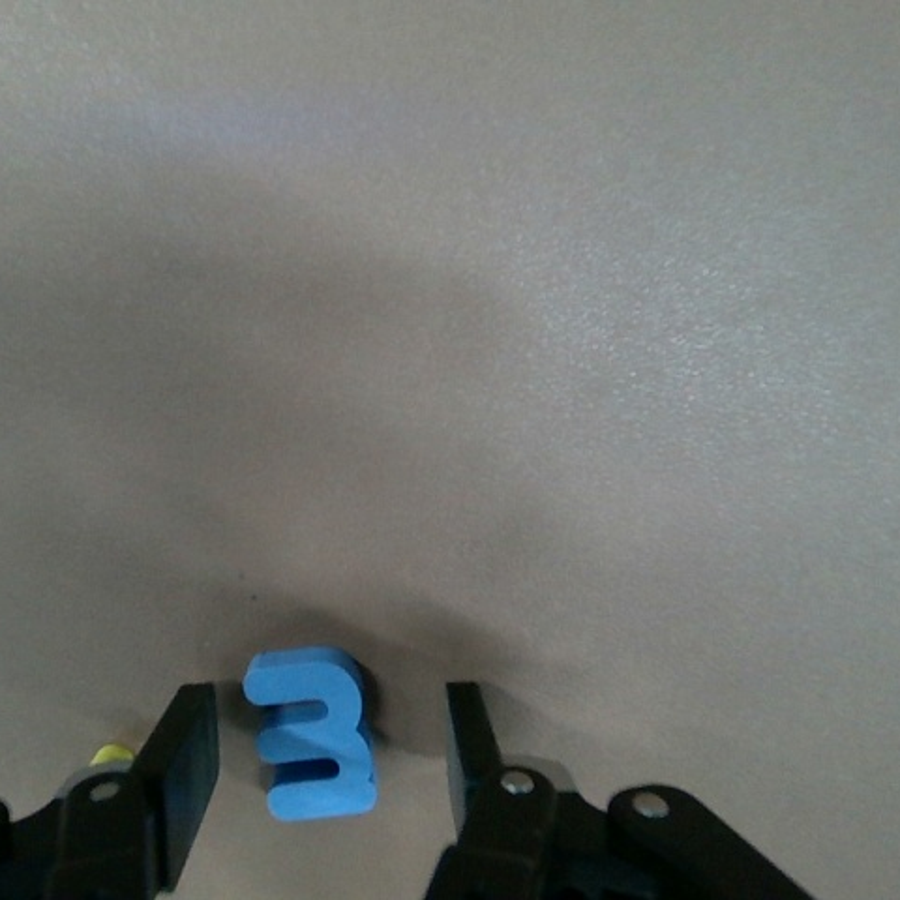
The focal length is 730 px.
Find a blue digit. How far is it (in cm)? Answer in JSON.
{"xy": [317, 745], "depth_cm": 15.3}
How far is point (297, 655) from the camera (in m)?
0.154
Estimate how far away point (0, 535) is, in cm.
15.4
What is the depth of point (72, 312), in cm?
14.4
